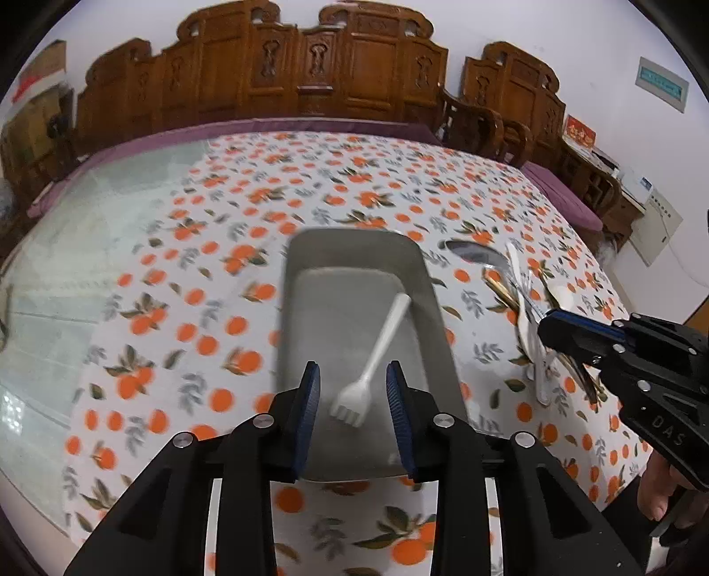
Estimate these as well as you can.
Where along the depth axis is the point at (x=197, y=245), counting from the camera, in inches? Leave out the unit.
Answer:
11.5
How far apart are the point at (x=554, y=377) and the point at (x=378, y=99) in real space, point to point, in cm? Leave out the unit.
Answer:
125.8
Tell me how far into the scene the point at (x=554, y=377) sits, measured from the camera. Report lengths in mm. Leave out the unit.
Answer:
236
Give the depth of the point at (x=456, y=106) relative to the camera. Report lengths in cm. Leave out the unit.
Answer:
82.9
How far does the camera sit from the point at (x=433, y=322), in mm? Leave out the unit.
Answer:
216
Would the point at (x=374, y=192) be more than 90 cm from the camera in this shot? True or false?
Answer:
False.
